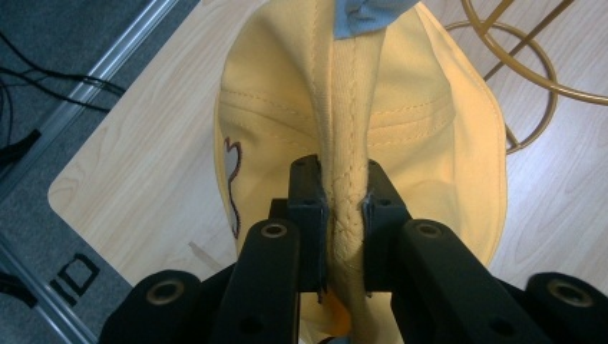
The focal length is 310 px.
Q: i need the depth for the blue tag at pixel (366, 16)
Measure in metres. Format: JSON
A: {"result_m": 0.079}
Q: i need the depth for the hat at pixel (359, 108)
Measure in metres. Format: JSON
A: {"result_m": 0.083}
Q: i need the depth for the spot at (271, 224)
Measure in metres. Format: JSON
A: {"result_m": 0.077}
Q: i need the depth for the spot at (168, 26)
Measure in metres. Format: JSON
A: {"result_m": 1.098}
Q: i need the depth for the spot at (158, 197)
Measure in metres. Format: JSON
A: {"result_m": 0.368}
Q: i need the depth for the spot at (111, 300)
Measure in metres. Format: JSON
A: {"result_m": 0.975}
